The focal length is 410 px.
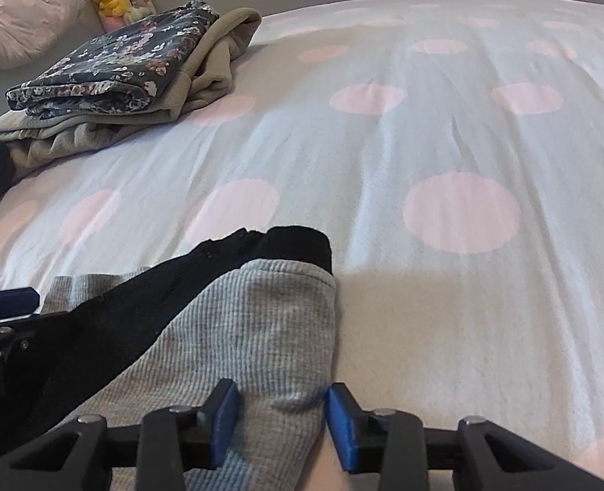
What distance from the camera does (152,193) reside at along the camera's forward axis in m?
0.328

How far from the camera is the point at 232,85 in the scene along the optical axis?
486 mm

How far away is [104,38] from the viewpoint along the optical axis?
1.752 feet

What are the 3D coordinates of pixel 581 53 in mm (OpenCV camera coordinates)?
(353, -255, 397)

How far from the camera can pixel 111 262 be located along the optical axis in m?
0.273

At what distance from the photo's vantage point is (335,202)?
258 millimetres

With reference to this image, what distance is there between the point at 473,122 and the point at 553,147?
6.8cm

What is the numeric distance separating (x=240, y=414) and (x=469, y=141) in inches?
9.71

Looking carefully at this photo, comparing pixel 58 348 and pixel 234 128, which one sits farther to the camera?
pixel 234 128

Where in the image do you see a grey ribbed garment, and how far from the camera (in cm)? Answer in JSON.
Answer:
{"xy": [258, 331], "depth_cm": 15.0}

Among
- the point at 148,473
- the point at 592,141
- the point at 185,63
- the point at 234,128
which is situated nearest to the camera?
the point at 148,473

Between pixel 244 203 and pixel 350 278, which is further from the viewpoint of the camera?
pixel 244 203

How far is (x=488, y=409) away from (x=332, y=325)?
0.235ft

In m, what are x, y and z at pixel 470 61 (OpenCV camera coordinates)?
(0.189, -0.212, 0.408)

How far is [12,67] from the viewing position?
121.7 centimetres

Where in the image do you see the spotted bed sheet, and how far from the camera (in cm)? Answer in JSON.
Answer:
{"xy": [457, 154], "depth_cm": 27.0}

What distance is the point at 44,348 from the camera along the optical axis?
0.174 meters

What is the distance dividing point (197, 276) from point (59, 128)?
40.7cm

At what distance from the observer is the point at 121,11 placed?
161.1 cm

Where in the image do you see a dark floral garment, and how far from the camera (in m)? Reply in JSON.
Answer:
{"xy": [125, 66], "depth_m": 0.422}
